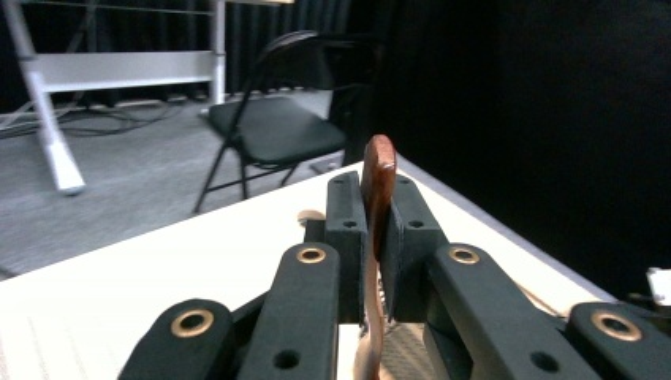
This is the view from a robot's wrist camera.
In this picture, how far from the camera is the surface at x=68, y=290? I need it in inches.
About 13.6 inches.
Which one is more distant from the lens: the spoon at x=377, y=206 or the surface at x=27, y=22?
The surface at x=27, y=22.
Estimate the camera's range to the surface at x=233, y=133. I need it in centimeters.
About 94.2 centimeters.
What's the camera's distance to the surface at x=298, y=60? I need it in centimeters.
About 82.4 centimeters.
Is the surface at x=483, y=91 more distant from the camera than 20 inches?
Yes.
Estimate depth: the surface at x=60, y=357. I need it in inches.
About 11.6 inches.
